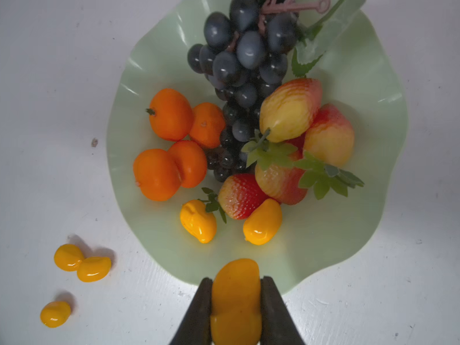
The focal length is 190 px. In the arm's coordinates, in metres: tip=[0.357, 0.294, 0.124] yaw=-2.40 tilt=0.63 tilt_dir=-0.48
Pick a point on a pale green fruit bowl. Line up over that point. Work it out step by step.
Pale green fruit bowl: at (302, 253)
Going straight down, the gripper lands at: (228, 287)
Error right in the image ≈ 0.041 m
Error up in the image ≈ 0.007 m
Image right, in the arm's axes = (cos(yaw), sin(yaw)) = (cos(-2.40), sin(-2.40)) = (-0.737, -0.675)
Image up, in the arm's axes = (-sin(yaw), cos(yaw)) = (0.675, -0.737)
Move = error right × image right + error up × image up = 0.041 × (-0.737, -0.675) + 0.007 × (0.675, -0.737) = (-0.025, -0.033) m
Goal = tip + move = (0.357, 0.294) + (-0.025, -0.033) = (0.332, 0.261) m
Length of the move = √((-0.025)² + (-0.033)²) = 0.041 m
Lined up before the move (within 0.02 m)? 0.041 ≥ 0.02, so no
